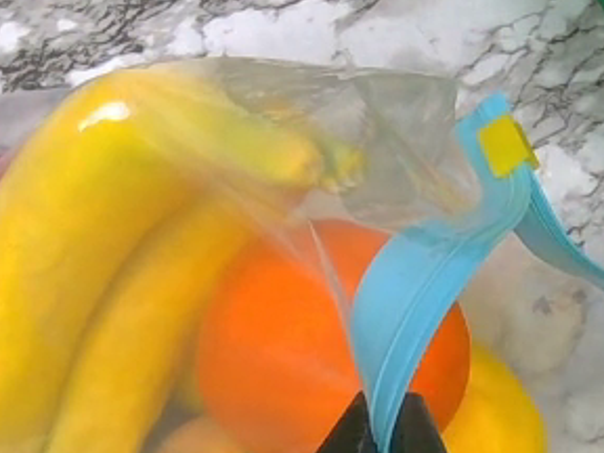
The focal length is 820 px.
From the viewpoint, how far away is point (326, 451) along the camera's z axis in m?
0.109

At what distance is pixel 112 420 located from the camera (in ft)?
0.735

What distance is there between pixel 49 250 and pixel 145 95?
0.146 ft

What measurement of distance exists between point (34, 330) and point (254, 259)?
0.057m

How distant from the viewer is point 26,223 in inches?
8.17

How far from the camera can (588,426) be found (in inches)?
13.14

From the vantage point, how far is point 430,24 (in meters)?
0.375

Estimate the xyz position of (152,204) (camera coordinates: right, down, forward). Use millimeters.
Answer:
(-35, -5, 208)

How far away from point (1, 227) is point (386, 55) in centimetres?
21.0

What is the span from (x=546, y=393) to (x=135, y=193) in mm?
210

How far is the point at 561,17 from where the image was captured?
0.375 meters

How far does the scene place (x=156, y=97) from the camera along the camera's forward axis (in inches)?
7.85

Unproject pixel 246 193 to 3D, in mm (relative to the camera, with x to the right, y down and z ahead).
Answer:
(-12, -7, 198)

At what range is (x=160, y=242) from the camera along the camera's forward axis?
0.213 meters

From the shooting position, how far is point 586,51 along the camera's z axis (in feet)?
1.219

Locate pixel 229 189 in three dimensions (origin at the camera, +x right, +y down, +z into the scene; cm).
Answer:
(-1.6, -0.8, 20.0)

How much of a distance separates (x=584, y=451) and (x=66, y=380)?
0.218 metres

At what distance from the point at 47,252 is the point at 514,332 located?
20.6 centimetres
